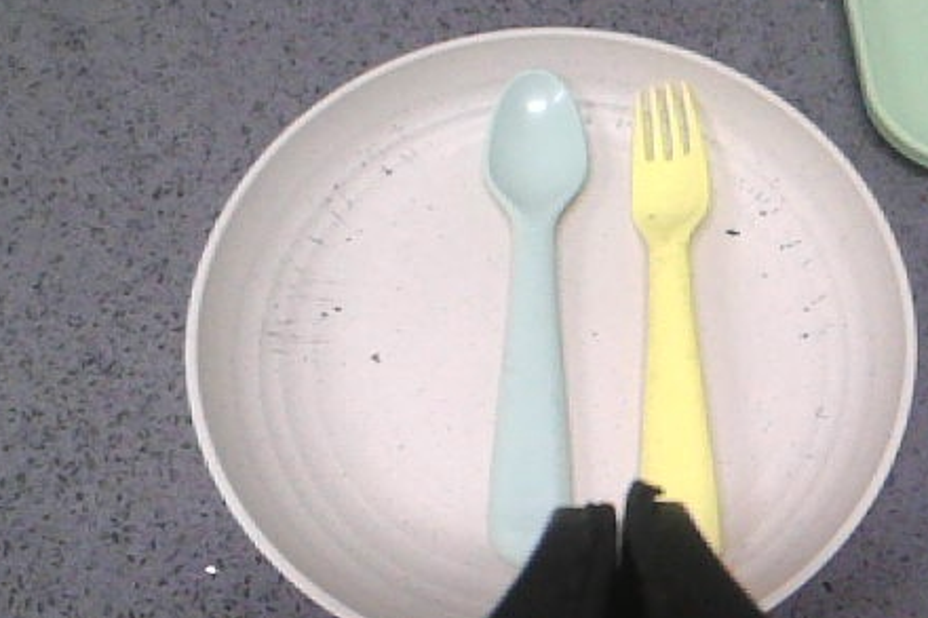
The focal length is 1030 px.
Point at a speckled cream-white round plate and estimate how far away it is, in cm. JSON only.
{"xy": [346, 306], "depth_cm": 30.9}
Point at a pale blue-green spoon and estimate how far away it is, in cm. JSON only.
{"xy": [538, 146], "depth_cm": 32.7}
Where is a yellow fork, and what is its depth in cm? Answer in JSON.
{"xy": [669, 159], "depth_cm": 32.7}
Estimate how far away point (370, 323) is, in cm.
30.8
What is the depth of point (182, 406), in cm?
29.6
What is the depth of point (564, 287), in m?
0.317
